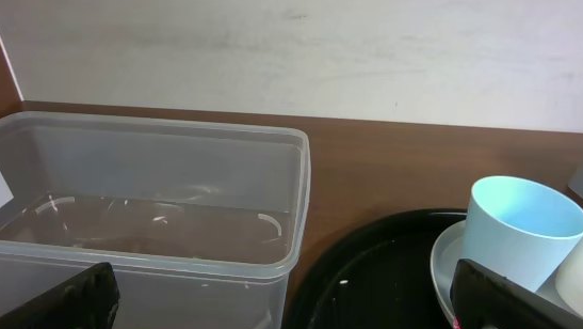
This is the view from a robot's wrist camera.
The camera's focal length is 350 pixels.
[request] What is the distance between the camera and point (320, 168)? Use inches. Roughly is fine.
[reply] 19 inches
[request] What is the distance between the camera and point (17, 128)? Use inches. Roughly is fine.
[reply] 14 inches
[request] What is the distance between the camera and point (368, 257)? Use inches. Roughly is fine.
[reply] 13 inches
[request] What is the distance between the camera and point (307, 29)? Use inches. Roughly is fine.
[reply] 22 inches
